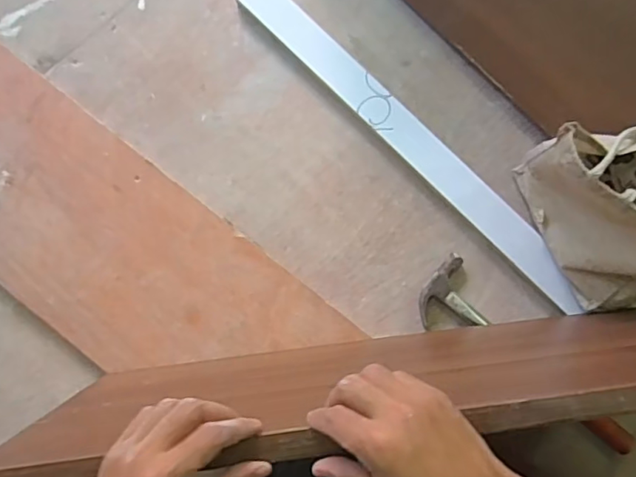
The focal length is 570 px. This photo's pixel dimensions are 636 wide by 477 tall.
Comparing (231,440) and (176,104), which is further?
(176,104)

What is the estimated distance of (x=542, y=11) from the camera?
702 millimetres

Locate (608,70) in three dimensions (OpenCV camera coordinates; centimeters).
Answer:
(36.9, -21.4, 69.1)

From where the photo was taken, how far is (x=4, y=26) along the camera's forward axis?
2.664ft

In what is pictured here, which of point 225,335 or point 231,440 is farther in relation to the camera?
point 225,335

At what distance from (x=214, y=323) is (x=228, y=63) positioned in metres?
0.359

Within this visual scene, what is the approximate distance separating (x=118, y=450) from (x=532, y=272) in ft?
1.770

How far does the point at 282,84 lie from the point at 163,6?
208 millimetres

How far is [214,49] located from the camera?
2.628 feet

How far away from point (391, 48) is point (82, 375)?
1.983ft

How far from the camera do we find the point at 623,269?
2.074ft

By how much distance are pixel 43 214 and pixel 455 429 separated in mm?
612

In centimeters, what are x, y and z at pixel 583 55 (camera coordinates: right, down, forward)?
(34.0, -23.4, 69.6)

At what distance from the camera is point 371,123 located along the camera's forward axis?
76.2cm

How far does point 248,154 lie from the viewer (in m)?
0.778

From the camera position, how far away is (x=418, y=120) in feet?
2.509

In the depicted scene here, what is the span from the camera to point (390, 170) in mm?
769

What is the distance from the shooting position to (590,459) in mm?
717

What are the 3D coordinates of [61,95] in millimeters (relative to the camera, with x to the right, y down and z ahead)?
(-342, -193, 786)

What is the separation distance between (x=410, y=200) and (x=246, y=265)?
0.771ft
